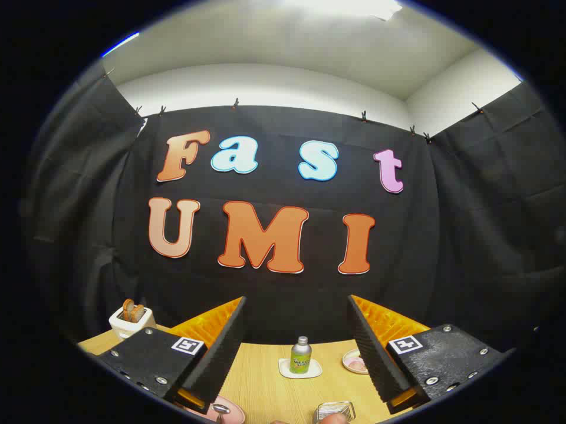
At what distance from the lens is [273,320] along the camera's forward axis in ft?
2.218

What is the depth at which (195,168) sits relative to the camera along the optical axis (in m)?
0.801

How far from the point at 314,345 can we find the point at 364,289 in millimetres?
353

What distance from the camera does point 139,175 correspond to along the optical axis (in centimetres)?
80.2

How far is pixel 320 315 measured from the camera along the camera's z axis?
27.09 inches

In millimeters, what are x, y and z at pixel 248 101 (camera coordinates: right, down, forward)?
(-223, -763, 973)

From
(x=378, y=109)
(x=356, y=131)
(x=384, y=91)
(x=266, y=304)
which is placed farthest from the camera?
(x=384, y=91)

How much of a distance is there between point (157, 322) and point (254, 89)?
1880mm

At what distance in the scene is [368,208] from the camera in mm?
784

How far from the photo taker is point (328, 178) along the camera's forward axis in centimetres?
79.9

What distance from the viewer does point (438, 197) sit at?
82.1 cm

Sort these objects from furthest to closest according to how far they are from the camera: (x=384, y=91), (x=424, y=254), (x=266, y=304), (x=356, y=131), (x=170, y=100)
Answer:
(x=384, y=91) > (x=170, y=100) > (x=356, y=131) > (x=424, y=254) > (x=266, y=304)

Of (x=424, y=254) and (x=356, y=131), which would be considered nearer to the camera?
(x=424, y=254)

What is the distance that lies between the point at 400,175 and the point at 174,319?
54.21 inches

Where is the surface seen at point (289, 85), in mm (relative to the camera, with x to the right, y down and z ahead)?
(21, -1213, 1282)

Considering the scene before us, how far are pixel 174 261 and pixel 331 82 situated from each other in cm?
197.0

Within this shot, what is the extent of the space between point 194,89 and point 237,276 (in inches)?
61.24

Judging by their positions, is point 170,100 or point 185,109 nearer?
point 185,109

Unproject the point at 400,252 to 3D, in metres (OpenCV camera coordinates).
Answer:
(0.535, 0.210, 0.753)

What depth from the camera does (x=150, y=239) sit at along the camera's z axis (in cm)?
73.5

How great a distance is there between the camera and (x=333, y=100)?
130.0cm

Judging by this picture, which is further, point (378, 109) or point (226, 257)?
point (378, 109)

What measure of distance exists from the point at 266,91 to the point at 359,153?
1009 mm
